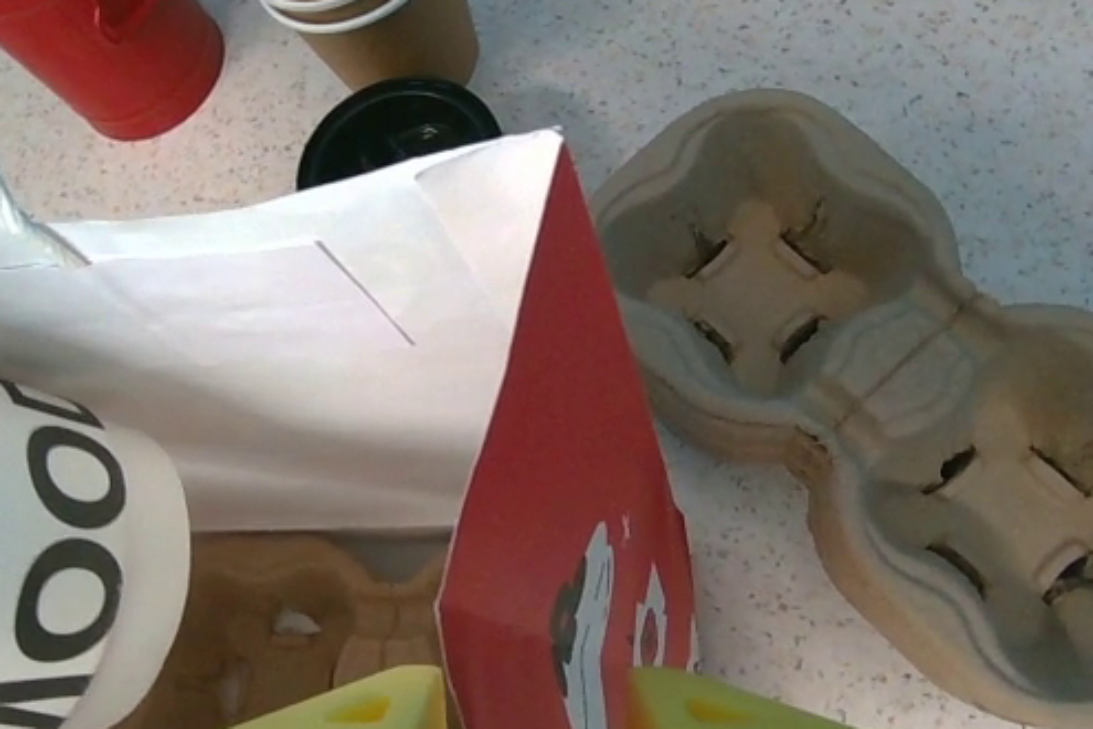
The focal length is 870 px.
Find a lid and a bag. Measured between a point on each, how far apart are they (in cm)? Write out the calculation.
Lid: pixel (391, 122), depth ≈ 37.7 cm
Bag: pixel (387, 350), depth ≈ 14.5 cm
Offset across the image ≈ 11.4 cm
Depth offset = 37.7 - 14.5 = 23.2 cm
Straight-line distance = √(offset across the image² + depth offset²) = √(11.4² + 23.2²) = 25.8 cm
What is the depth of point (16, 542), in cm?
13.3
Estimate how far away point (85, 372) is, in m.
0.164
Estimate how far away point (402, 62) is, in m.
0.378
